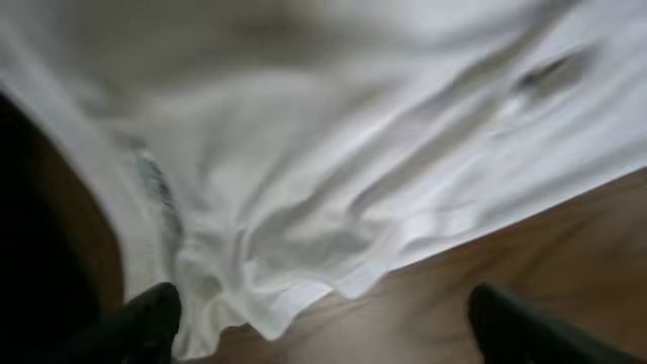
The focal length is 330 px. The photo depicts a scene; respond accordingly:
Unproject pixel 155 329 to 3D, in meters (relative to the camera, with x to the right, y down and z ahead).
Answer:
(-0.043, 0.037, 0.081)

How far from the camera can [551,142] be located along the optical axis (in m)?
0.23

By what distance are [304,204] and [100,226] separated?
0.374ft

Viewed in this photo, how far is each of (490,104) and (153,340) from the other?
0.22 meters

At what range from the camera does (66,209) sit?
17.3 cm

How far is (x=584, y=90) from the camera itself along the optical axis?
228mm

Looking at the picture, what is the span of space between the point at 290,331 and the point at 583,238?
0.24 metres

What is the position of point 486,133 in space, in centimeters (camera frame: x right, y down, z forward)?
(10.8, -3.2, 21.9)

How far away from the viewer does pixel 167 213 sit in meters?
0.19

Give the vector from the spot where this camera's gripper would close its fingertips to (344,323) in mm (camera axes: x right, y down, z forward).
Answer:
(14, 66, 138)

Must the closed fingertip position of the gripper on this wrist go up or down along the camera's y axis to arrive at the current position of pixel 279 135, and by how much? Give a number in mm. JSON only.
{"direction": "up", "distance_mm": 60}

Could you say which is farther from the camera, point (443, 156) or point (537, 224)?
point (537, 224)

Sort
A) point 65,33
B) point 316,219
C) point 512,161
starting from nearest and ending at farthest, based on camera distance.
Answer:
point 65,33
point 316,219
point 512,161

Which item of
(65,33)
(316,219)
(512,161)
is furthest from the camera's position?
(512,161)

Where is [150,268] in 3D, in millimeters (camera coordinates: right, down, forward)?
(-103, 50, 191)

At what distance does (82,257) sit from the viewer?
18.1 centimetres

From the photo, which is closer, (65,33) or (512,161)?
(65,33)

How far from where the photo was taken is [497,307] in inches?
3.16

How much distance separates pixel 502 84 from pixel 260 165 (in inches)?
6.45

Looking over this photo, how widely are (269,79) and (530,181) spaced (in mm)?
197

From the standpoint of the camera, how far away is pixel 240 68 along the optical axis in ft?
0.57

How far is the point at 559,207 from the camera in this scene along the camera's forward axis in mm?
251

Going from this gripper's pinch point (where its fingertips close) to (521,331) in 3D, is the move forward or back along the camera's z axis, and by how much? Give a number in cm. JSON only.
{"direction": "back", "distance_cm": 2.4}

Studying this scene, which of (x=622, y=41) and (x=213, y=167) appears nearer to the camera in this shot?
(x=213, y=167)

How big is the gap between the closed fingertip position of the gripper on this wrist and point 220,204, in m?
0.12

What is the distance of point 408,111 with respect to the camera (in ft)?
0.66

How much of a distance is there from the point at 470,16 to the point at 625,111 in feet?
0.49
